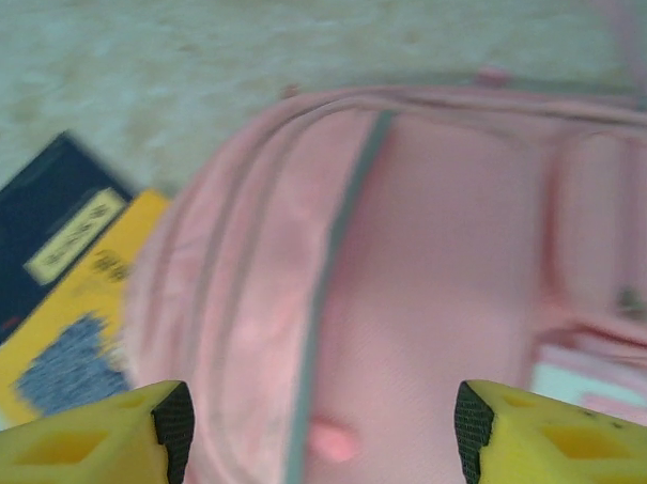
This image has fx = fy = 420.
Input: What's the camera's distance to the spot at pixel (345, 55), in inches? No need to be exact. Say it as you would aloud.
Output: sixteen inches
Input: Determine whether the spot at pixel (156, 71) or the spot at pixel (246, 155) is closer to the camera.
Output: the spot at pixel (246, 155)
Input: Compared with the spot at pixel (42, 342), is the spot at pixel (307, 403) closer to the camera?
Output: yep
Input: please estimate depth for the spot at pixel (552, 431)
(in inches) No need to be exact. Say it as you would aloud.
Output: three inches
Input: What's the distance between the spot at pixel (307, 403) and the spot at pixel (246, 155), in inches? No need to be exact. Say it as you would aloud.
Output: six inches
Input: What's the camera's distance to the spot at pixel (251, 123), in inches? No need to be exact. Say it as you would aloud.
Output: eleven inches
